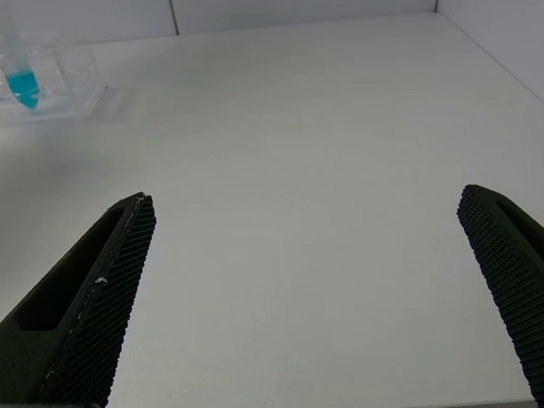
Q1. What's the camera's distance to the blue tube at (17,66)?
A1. 46.0cm

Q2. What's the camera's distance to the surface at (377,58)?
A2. 56.3cm

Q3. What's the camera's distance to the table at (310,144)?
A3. 42.1cm

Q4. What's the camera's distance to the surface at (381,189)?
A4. 36.1cm

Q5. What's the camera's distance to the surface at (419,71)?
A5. 52.5cm

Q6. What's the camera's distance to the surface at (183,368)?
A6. 25.1cm

